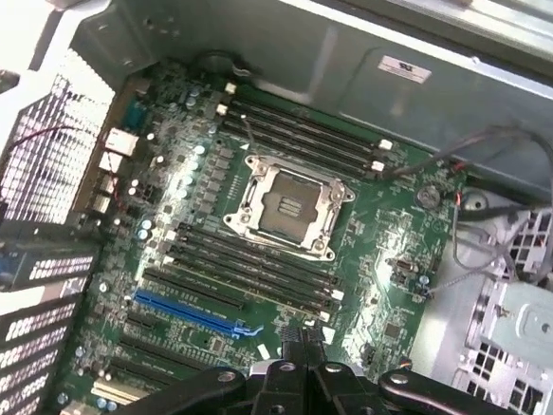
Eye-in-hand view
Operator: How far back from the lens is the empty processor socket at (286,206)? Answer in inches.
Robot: 13.1 inches.
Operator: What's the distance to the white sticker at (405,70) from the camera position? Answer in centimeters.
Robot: Depth: 23.7 centimeters.
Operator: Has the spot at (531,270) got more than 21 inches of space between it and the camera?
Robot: no
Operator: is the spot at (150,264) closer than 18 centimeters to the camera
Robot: no
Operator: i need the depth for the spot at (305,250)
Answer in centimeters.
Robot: 32.7 centimeters or so.
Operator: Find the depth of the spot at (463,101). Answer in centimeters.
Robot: That's 24.6 centimeters.
